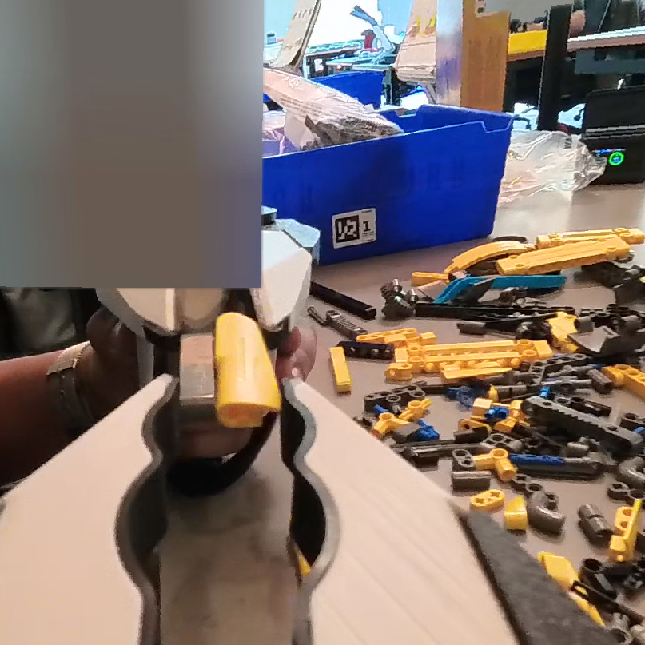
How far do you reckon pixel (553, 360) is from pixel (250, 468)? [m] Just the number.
0.188
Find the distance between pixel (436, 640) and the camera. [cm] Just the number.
7.2
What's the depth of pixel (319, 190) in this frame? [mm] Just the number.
596
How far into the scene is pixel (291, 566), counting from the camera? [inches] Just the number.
9.7
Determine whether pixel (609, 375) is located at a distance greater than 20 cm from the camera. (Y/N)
Y
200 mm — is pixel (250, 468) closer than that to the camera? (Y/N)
N
